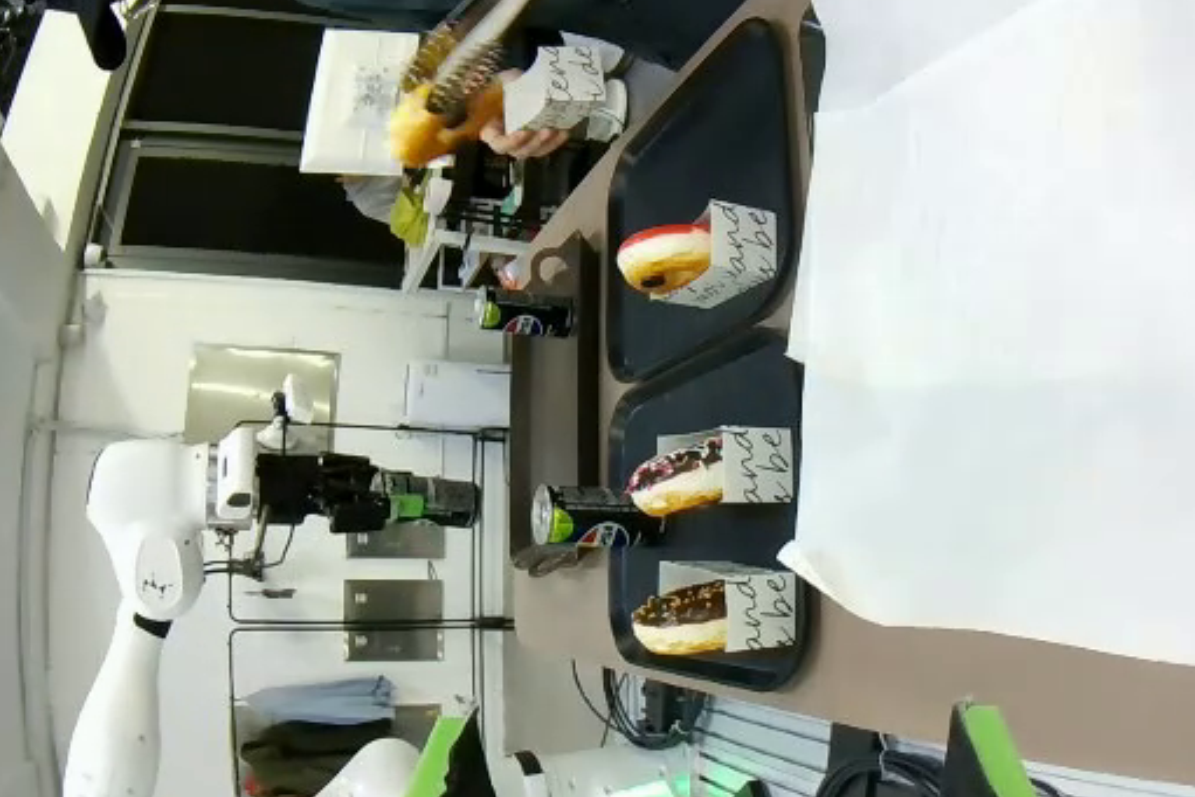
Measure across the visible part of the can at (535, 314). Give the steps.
True span ≈ 11.2 cm
Edges: (478, 306), (571, 320)
Span in pixels = √((571 − 478)² + (320 − 306)²) = 94 px
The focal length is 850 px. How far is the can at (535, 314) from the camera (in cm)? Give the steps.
Distance from the camera = focal length × true span ÷ span in pixels = 850 × 11.2 ÷ 94 = 101.3 cm
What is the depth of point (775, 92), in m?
0.620
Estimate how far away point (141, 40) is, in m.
3.882
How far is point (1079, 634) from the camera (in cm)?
34.6
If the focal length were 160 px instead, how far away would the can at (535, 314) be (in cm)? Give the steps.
Distance from the camera = focal length × true span ÷ span in pixels = 160 × 11.2 ÷ 94 = 19.1 cm
